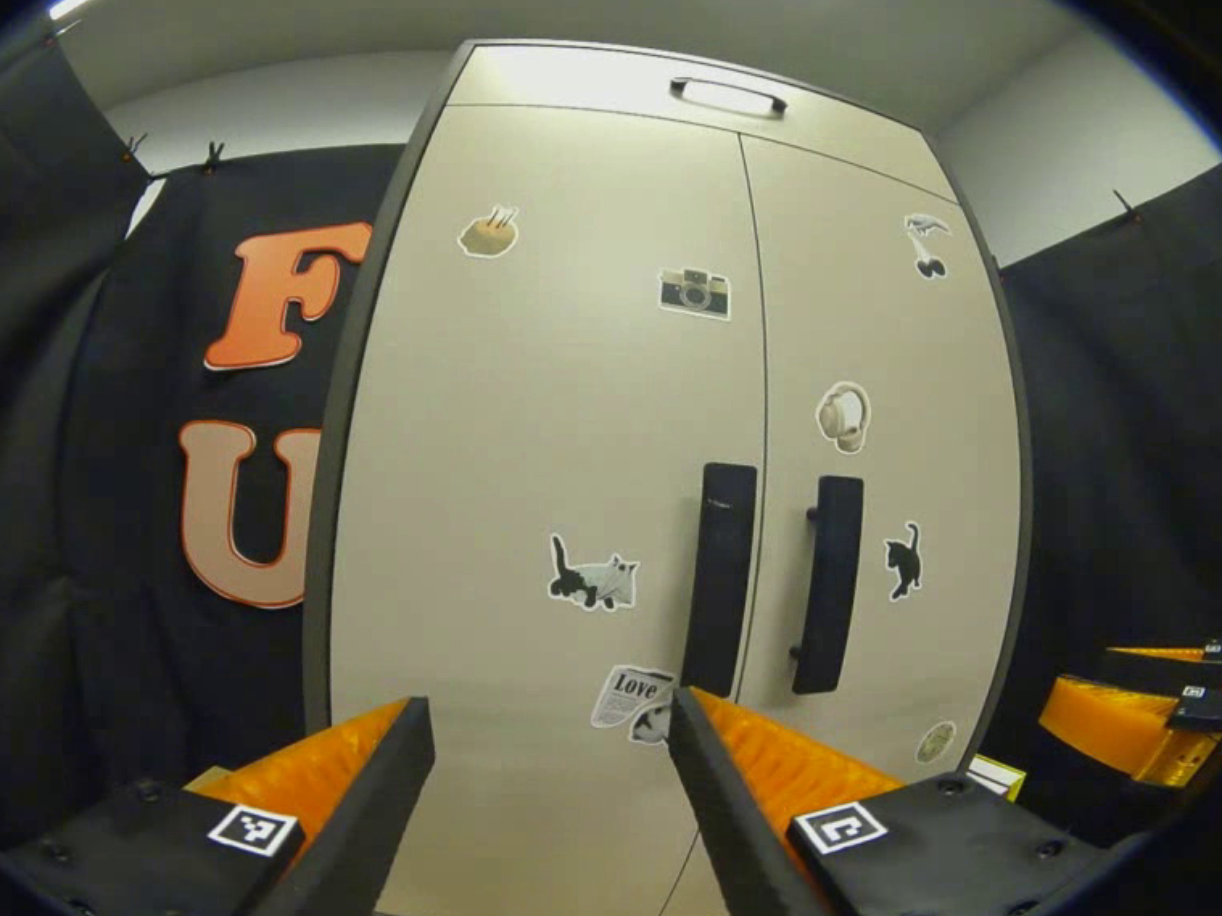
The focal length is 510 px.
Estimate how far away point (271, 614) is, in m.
0.700
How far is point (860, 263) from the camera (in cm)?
32.1
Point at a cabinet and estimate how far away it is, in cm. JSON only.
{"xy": [522, 524], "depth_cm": 29.2}
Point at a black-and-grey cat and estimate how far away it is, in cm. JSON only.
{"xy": [594, 578], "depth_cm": 28.8}
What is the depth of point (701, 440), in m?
0.300
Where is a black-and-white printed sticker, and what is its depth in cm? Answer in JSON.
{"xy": [631, 696], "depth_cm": 27.9}
